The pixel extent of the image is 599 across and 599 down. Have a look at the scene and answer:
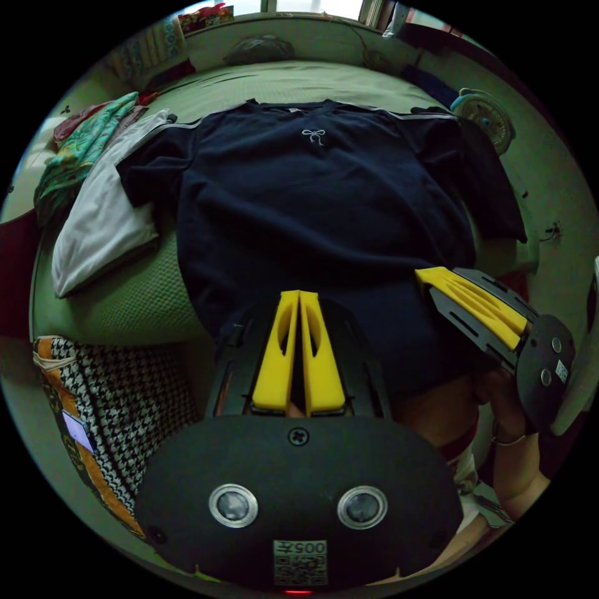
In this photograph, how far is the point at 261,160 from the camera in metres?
0.18

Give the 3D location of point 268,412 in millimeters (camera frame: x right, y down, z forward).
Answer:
(-13, 43, 61)

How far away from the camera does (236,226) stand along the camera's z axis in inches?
6.60

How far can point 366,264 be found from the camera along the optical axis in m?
0.18

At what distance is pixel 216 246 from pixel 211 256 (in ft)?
0.04

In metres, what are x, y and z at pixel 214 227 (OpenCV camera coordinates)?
(-0.094, -0.082, 0.164)

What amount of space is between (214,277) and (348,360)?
0.15 metres

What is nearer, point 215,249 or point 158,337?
point 215,249

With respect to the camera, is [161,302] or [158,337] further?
[158,337]

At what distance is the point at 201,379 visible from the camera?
20.12 inches

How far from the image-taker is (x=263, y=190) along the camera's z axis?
178 millimetres

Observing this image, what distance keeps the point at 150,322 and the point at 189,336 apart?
2.27 inches

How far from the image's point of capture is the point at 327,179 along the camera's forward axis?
0.19 metres

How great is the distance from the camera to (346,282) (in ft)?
0.59

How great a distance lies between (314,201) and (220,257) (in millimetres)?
122

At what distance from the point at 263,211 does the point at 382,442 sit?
20.8 cm

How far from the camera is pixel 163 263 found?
0.552 feet

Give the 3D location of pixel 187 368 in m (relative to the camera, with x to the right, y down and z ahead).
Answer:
(-0.400, 0.224, 0.506)

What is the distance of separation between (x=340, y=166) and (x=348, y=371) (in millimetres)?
245

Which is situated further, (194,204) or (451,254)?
(451,254)

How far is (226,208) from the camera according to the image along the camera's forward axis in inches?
6.50
